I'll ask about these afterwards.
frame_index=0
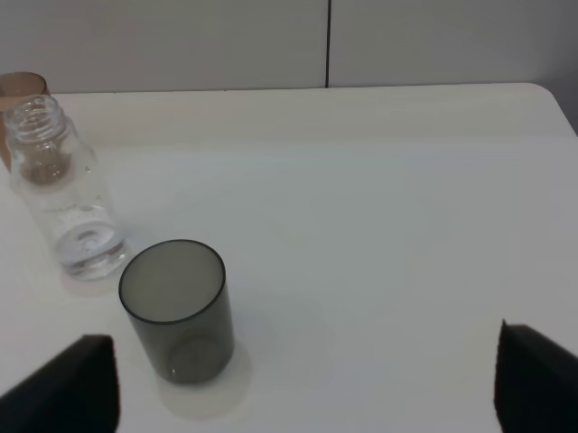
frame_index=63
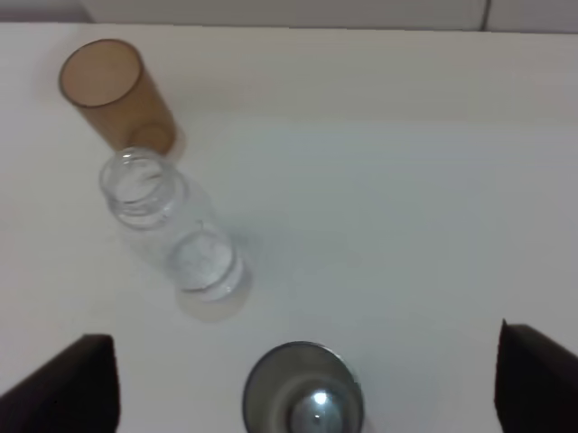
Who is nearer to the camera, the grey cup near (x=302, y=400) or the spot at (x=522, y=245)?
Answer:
The grey cup near (x=302, y=400).
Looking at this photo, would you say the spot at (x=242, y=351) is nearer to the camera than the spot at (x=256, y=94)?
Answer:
Yes.
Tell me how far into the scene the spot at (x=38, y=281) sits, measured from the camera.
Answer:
~46 cm.
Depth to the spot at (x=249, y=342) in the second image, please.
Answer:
~42 cm.
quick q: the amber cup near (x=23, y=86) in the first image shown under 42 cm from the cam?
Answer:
No.
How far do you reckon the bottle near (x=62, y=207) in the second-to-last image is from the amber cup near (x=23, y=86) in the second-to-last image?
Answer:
~18 cm.
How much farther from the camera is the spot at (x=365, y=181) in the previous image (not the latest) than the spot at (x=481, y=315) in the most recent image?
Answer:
13 cm.
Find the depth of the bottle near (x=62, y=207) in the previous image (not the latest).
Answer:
~42 cm.
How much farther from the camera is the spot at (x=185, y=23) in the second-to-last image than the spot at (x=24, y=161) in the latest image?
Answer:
12 cm.
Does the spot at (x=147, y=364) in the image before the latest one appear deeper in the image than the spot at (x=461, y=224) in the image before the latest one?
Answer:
No.
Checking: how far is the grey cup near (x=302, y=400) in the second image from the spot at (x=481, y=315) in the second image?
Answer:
~15 cm.
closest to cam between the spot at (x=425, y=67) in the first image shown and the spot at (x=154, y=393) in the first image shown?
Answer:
The spot at (x=154, y=393) in the first image shown.
